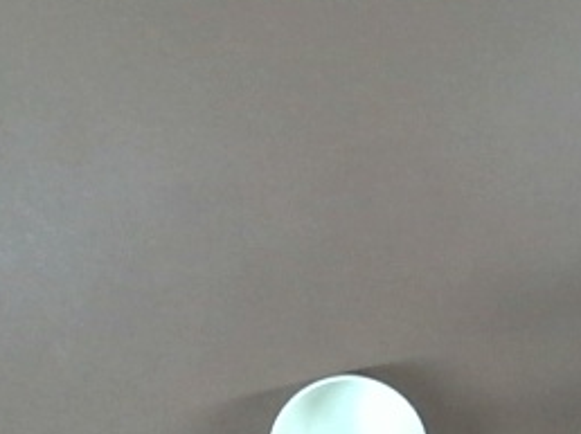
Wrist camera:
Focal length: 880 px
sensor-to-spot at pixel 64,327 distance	496 mm
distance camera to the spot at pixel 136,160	499 mm
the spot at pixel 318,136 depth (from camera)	499 mm
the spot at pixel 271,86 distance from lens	500 mm
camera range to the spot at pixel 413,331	493 mm
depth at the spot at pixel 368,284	494 mm
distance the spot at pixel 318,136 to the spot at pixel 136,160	102 mm
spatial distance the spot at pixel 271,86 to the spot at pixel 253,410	182 mm
